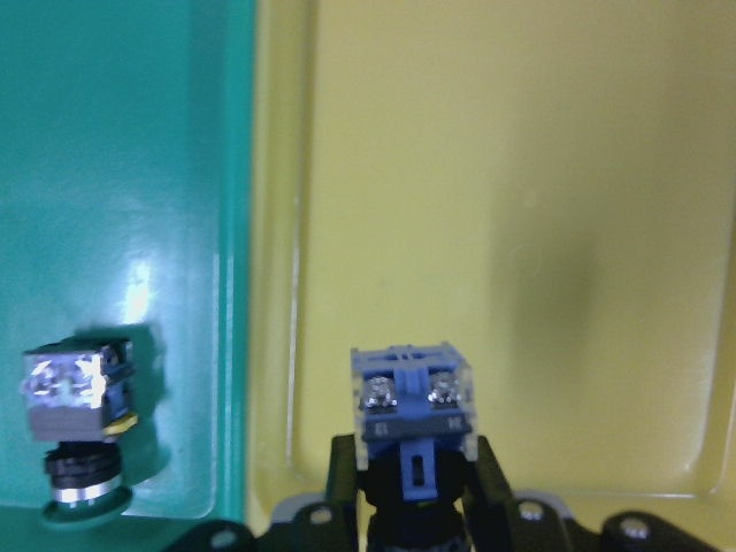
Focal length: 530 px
How far is the surface at <672, 137> to the surface at <298, 128>? I need it in cm. Digits only. -> 17.0
What's the range from the camera to the surface at <702, 378>? I need it in cm. Digits only. -> 25.5
How far is the surface at <711, 211> from where the picture was taken? I need it in cm. Digits only. -> 24.5
In the actual world, the surface at <702, 378> is how far from the surface at <405, 52>? I need it in cm. Digits only. -> 20.8
How far off is the surface at <672, 137> from whoever took this picture? I need it in cm. Digits only. -> 24.1
